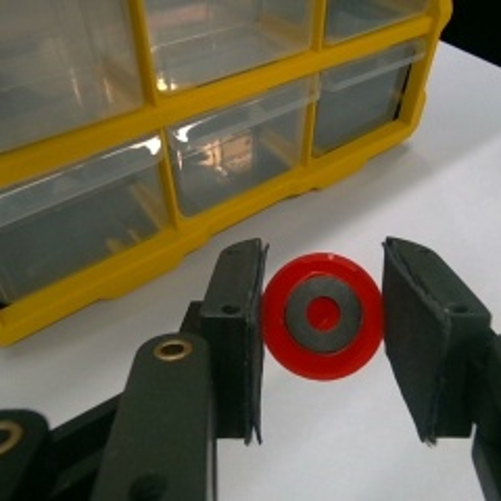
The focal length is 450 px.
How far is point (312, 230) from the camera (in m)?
0.36
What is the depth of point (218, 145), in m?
0.30
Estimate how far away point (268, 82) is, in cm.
28.7
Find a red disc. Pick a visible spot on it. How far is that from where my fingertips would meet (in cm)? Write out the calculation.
Where the fingertips would meet: at (314, 280), depth ≈ 11.4 cm
Red disc: at (320, 366), depth ≈ 9.0 cm
Ahead = object depth - fingertip depth = 9.0 - 11.4 = -2.4 cm
Right of the fingertips ≈ -0.1 cm
Down from the fingertips ≈ 1.6 cm
Distance = √(ahead² + right² + down²) = √((-2.4)² + (-0.1)² + 1.6²) = 2.9 cm
